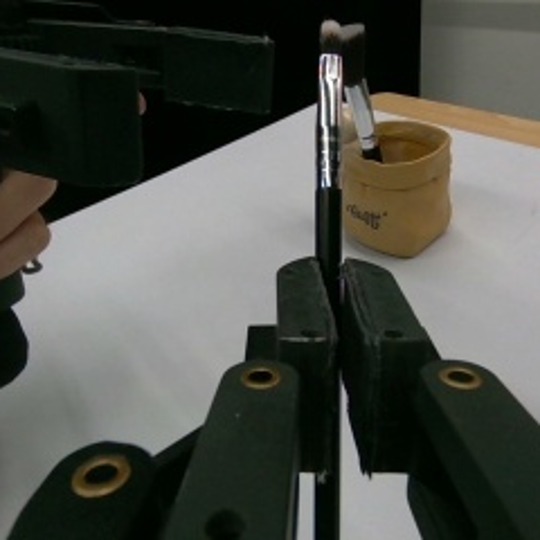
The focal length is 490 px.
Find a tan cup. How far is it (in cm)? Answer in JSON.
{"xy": [397, 187], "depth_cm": 32.6}
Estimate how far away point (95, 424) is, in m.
0.289
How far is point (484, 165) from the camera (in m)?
0.447
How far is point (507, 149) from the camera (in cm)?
46.2
